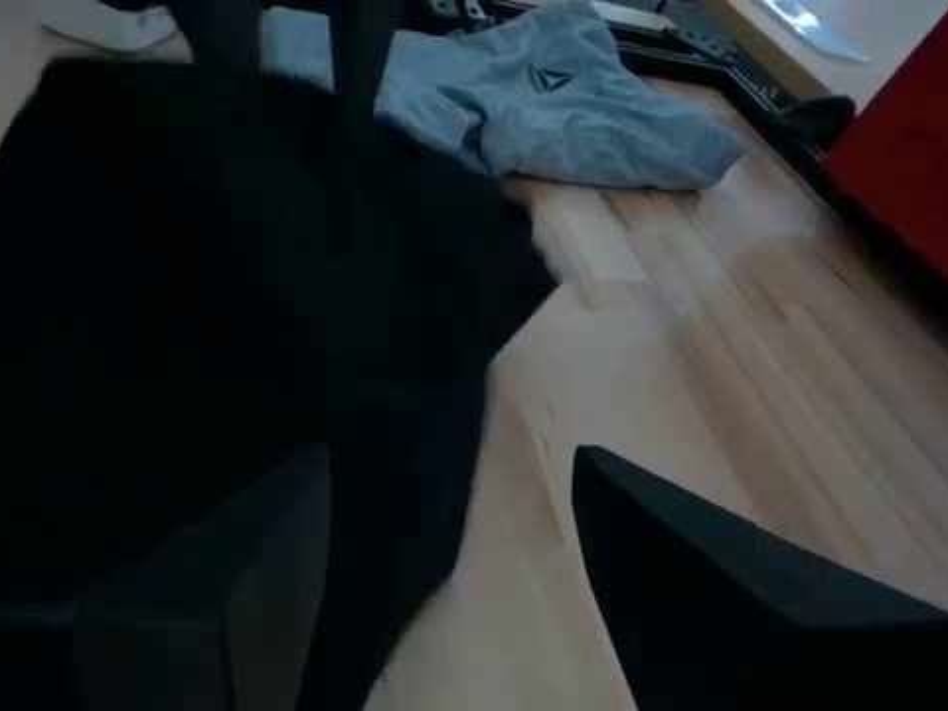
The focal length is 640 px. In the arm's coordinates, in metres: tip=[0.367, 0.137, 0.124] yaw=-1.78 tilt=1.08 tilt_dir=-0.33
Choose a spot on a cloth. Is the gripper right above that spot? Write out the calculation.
Cloth: pixel (518, 95)
Spot straight below the gripper: (339, 675)
Error right in the image ≈ 0.103 m
Error up in the image ≈ 0.382 m
Image right, in the arm's axes = (cos(yaw), sin(yaw)) = (cos(-1.78), sin(-1.78)) = (-0.208, -0.978)
Image up, in the arm's axes = (-sin(yaw), cos(yaw)) = (0.978, -0.208)
Move = error right × image right + error up × image up = 0.103 × (-0.208, -0.978) + 0.382 × (0.978, -0.208) = (0.352, -0.180) m
Target = tip + move = (0.367, 0.137) + (0.352, -0.180) = (0.719, -0.043) m
Length of the move = √(0.352² + (-0.180)²) = 0.395 m
Lined up (within 0.02 m)? 0.395 ≥ 0.02, so no
